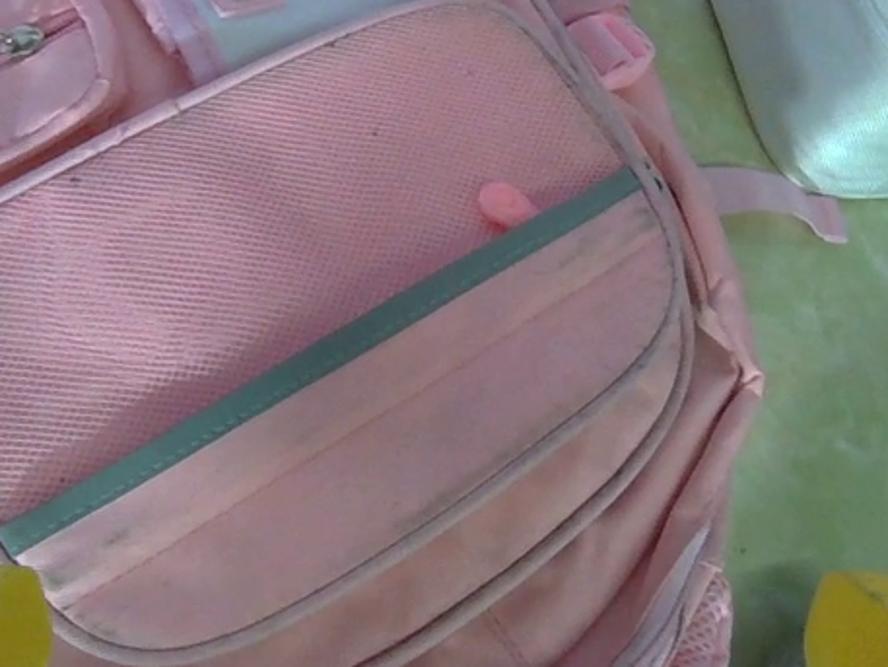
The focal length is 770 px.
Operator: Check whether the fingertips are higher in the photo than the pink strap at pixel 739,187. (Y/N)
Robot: N.
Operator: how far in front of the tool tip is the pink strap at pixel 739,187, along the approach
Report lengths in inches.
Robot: Around 11.1 in.
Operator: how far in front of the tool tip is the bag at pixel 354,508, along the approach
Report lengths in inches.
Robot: Around 3.5 in.
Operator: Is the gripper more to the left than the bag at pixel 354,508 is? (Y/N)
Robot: N.
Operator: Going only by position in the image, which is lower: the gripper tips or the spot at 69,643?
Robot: The spot at 69,643.
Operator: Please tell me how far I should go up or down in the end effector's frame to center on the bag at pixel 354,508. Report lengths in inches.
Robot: Down: 2.9 in.
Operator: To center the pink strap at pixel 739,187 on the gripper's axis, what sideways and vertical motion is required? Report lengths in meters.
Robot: Right: 0.147 m, then down: 0.048 m.
